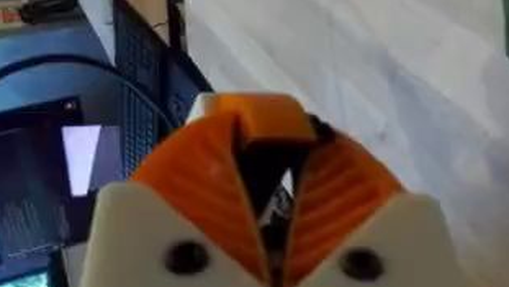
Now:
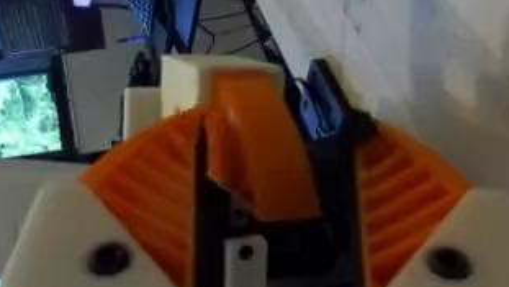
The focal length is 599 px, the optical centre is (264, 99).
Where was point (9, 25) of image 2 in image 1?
[6, 226]
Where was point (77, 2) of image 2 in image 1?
[75, 192]
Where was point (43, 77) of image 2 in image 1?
[42, 277]
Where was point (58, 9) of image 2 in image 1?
[56, 202]
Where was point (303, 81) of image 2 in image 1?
hidden
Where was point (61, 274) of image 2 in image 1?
on the gripper
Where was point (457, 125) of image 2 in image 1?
out of view
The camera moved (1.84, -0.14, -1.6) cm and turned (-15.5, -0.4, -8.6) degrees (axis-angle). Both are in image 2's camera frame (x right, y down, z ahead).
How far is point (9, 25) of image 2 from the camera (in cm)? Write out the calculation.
Same point in image 1: (6, 226)
Lens distortion: small
Corrected for the turn = (6, 226) rotated by (15.5, 0.4, 8.6) degrees = (10, 24)
Parallax in x = 10 - 9 = 1 px, too small to triangulate
Estimated depth ≈ 211.3 cm
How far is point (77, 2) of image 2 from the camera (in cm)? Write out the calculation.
Same point in image 1: (75, 192)
Lens distortion: small
Corrected for the turn = (75, 192) rotated by (15.5, 0.4, 8.6) degrees = (80, 0)
Parallax in x = 80 - 77 = 3 px, too small to triangulate
Estimated depth ≈ 211.9 cm
